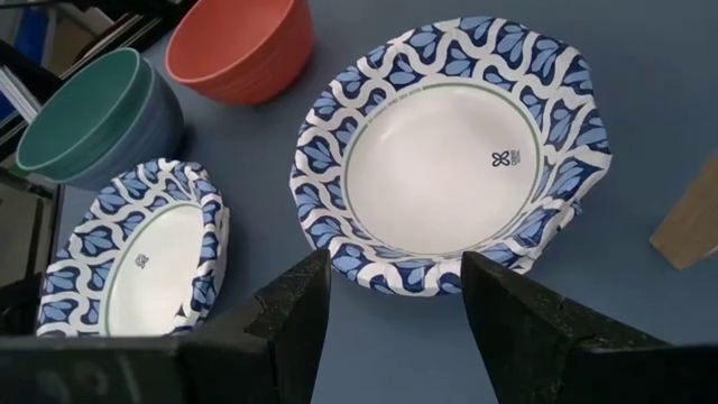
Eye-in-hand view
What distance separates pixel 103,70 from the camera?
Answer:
38.8 cm.
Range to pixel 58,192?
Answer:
48.0 cm.
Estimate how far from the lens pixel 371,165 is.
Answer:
27.1 cm.
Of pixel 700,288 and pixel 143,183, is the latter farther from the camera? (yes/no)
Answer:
Yes.
